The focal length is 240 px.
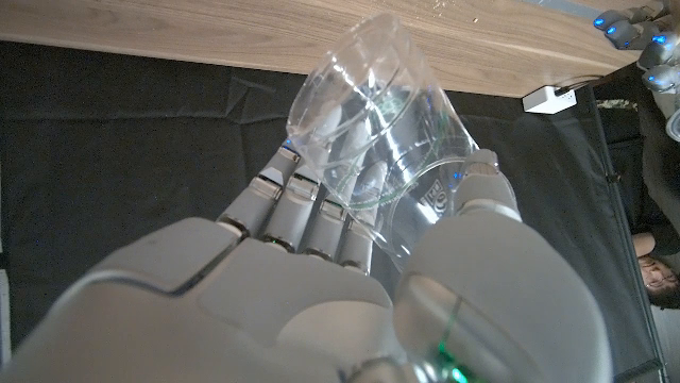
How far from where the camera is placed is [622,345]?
748 mm

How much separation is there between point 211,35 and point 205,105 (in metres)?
0.13

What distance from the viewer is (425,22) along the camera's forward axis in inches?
17.55

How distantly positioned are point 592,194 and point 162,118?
1279 mm

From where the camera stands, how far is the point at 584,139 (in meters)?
0.86

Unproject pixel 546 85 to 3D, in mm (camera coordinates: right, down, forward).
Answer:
(630, -328, 733)

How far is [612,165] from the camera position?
84.5cm

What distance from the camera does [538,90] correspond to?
75.7cm

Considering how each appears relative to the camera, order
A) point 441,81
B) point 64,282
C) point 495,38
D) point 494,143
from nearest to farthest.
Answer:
1. point 64,282
2. point 495,38
3. point 441,81
4. point 494,143

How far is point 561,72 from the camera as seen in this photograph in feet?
2.22

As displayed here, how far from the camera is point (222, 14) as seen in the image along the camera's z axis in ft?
1.25

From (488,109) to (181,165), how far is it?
842 millimetres

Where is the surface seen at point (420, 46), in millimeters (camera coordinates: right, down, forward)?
(162, -301, 501)

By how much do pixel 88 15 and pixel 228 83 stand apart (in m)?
0.21

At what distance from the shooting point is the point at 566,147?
0.82 m

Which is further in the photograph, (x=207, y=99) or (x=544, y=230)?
(x=544, y=230)

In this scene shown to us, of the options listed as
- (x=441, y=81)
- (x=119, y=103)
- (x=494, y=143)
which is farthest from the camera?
(x=494, y=143)

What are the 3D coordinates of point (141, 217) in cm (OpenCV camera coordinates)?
(-37.5, 3.0, 43.7)

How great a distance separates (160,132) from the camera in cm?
46.3

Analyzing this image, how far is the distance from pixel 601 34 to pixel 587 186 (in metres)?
0.48

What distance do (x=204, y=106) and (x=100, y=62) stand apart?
0.18 metres

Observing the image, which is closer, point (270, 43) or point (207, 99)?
point (270, 43)

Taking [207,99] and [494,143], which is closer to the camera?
[207,99]
